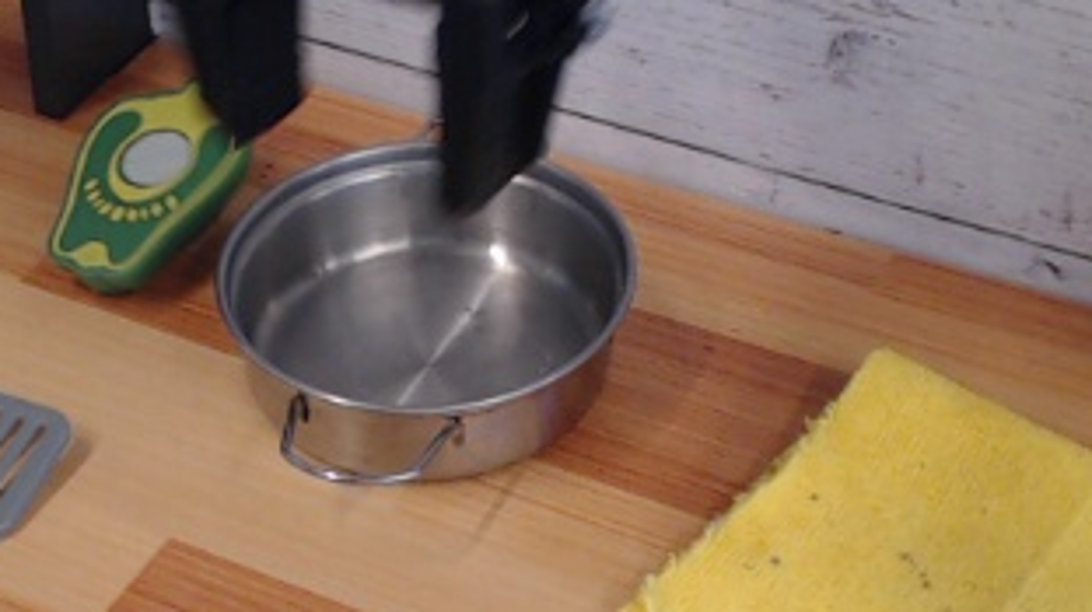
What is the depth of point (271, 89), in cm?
43.9
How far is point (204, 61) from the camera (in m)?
0.423
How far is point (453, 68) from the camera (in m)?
0.387
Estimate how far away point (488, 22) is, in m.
0.377
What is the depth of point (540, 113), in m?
0.413
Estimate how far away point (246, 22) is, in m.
0.423
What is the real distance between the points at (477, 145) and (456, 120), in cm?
0.6
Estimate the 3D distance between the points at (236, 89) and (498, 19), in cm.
7.3
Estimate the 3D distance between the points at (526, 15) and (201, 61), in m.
0.076
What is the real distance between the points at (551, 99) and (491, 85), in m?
0.028
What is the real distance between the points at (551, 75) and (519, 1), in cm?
3.1
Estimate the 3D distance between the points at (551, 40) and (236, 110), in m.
0.077
